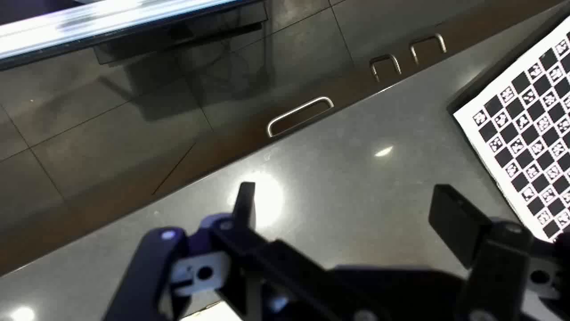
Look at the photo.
Can you tell if point (35, 137) is more than 46 cm away from the camera? Reply YES or NO.
YES
Is it point (125, 284) or point (394, 90) that's farther from the camera?
Point (394, 90)
Between point (324, 183) and point (491, 47), what's the distance? I need it in centimeters.
Approximately 24.4 cm
If you stretched a string from point (35, 137) straight to point (248, 101), how long would it be? I need it in centimeters.
Approximately 76.1 cm
At what distance from the camera does point (324, 183) appear? I need it in centimeters.
Approximately 37.6 cm
Does point (491, 47) sit beyond the 80 cm mark from the camera? Reply YES or NO.
NO
